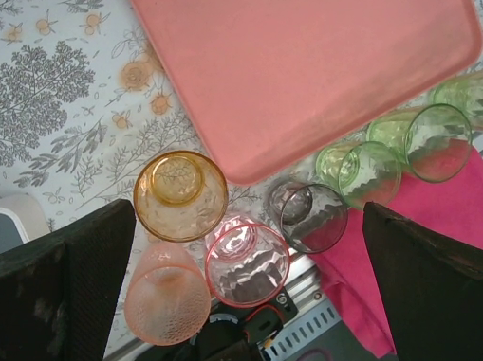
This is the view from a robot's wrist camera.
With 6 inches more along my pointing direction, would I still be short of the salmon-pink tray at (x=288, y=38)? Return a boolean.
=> true
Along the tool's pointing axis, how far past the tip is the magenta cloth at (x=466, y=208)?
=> 6.9 inches
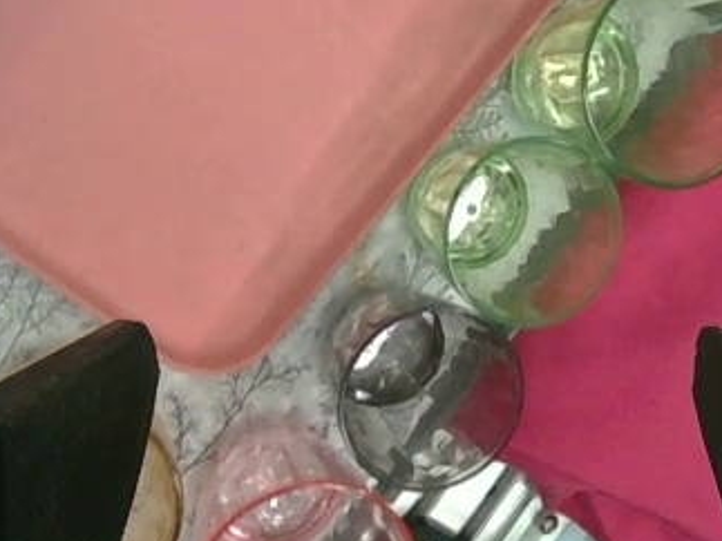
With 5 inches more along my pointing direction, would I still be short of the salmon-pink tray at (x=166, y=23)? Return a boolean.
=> true
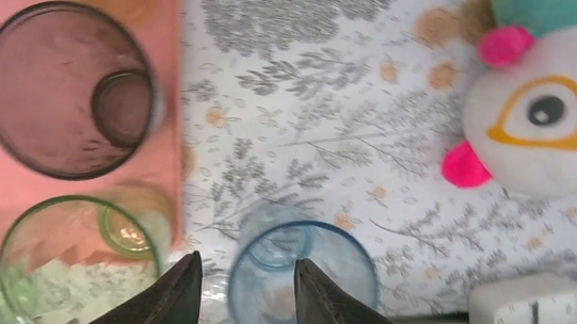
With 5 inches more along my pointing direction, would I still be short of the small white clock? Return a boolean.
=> false
